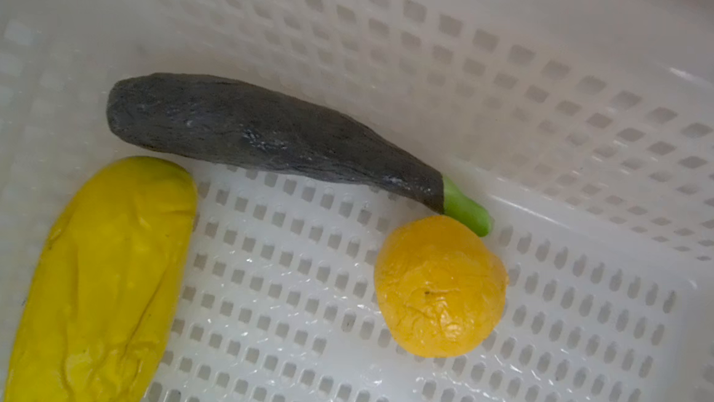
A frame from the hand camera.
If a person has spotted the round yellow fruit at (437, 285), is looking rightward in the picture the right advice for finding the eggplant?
no
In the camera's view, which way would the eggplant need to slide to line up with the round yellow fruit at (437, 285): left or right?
right
